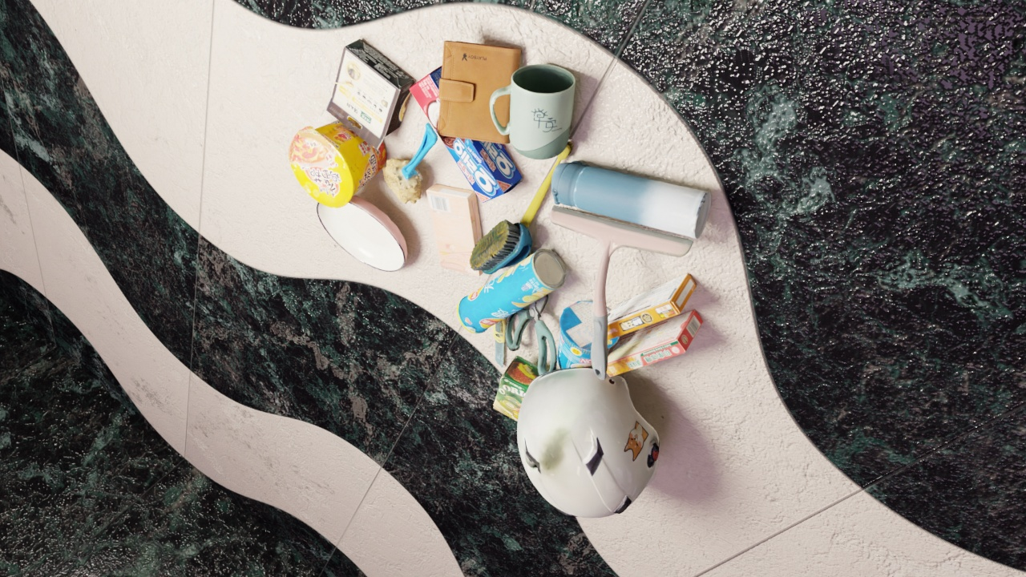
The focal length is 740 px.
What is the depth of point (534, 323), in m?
1.264
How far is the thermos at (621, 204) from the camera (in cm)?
100.7
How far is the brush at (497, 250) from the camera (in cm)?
119.1
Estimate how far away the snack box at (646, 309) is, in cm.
109.7
